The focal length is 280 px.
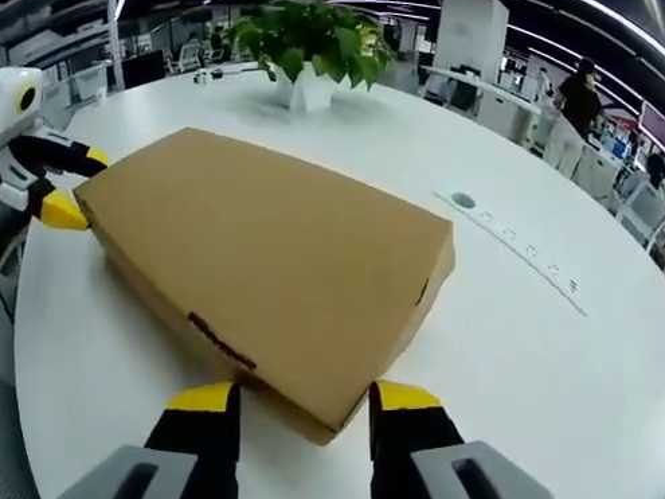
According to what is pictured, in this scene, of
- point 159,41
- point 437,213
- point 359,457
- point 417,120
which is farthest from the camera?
point 159,41

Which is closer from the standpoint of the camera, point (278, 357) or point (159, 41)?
point (278, 357)

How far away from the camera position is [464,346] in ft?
0.71

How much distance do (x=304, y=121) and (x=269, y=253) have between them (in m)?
0.51

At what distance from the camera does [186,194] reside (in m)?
0.18

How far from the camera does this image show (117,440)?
12.2 cm

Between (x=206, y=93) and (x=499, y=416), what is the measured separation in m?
1.06

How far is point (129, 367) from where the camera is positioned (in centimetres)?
16.5

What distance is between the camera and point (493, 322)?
0.782 feet

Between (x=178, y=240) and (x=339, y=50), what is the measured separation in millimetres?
548

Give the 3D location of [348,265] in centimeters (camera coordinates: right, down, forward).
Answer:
(0.8, 0.8, 14.1)

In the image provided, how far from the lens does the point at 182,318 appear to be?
118 mm

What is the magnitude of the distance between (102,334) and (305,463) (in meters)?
0.20

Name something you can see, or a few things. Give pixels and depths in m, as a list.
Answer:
- small round port (462, 201): 0.391 m
- box (261, 252): 0.143 m
- plant (308, 43): 0.477 m

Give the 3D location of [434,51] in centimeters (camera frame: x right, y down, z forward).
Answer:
(200.8, -367.5, 410.7)

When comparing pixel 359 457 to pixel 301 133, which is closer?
pixel 359 457

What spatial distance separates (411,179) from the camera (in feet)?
1.37

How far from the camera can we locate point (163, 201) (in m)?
0.17
